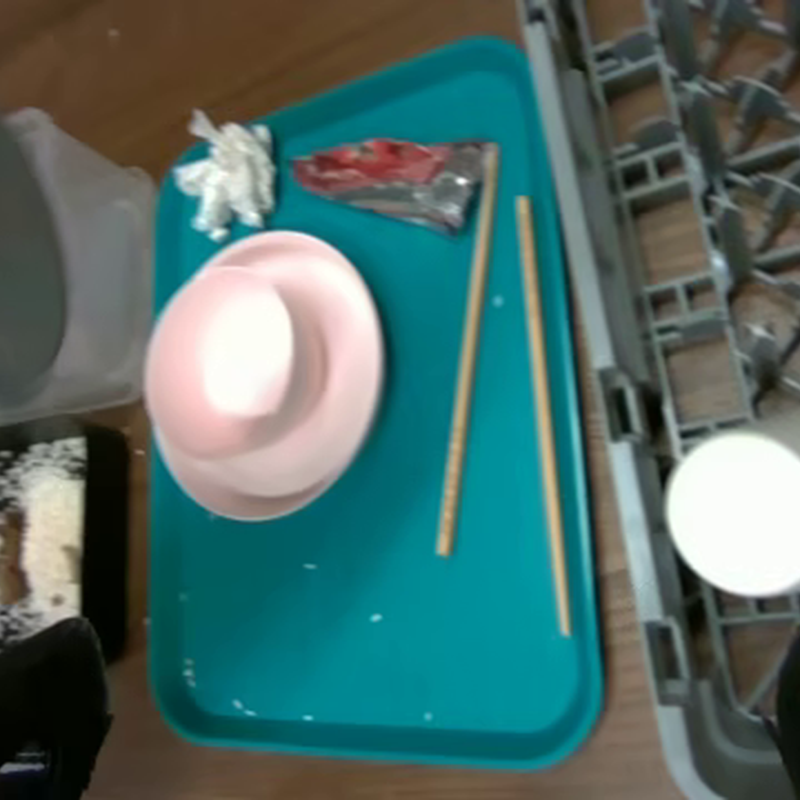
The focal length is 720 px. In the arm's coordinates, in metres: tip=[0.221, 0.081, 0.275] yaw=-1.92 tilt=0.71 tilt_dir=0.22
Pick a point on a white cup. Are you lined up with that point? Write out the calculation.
White cup: pixel (796, 492)
Where the gripper would land if it went straight down: (655, 565)
Offset right in the image ≈ 0.047 m
Offset up in the image ≈ 0.026 m
Image right, in the arm's axes = (cos(yaw), sin(yaw)) = (cos(-1.92), sin(-1.92)) = (-0.342, -0.940)
Image up, in the arm's axes = (-sin(yaw), cos(yaw)) = (0.940, -0.342)
Move = offset right * image right + offset up * image up = 0.047 * (-0.342, -0.940) + 0.026 * (0.940, -0.342) = (0.008, -0.053) m
Target = tip + move = (0.221, 0.081) + (0.008, -0.053) = (0.229, 0.028) m
Length of the move = sqrt(0.008^2 + (-0.053)^2) = 0.054 m
Lined up (within 0.02 m)? 0.054 >= 0.02, so no
